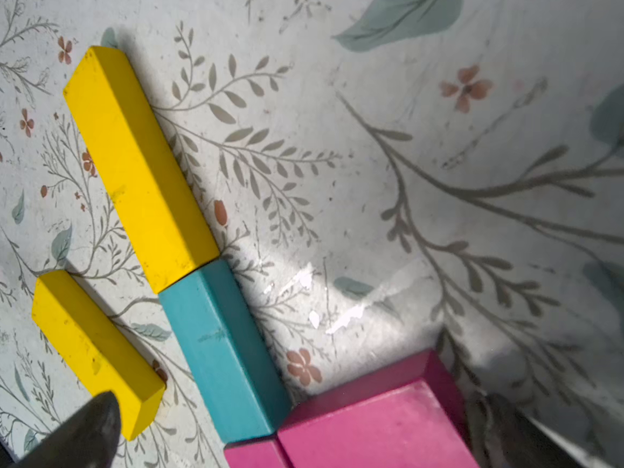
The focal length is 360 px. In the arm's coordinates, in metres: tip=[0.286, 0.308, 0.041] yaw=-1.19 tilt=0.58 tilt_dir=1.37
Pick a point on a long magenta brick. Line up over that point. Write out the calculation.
Long magenta brick: pixel (375, 444)
Spot straight below the gripper: (352, 354)
Error right in the image ≈ 0.013 m
Error up in the image ≈ -0.016 m
Image right, in the arm's axes = (cos(yaw), sin(yaw)) = (cos(-1.19), sin(-1.19)) = (0.372, -0.928)
Image up, in the arm's axes = (-sin(yaw), cos(yaw)) = (0.928, 0.372)
Move = error right × image right + error up × image up = 0.013 × (0.372, -0.928) + (-0.016) × (0.928, 0.372) = (-0.010, -0.018) m
Goal = tip + move = (0.286, 0.308) + (-0.010, -0.018) = (0.276, 0.290) m
Length of the move = √((-0.010)² + (-0.018)²) = 0.021 m
Already lined up (within 0.02 m)? 0.021 ≥ 0.02, so no
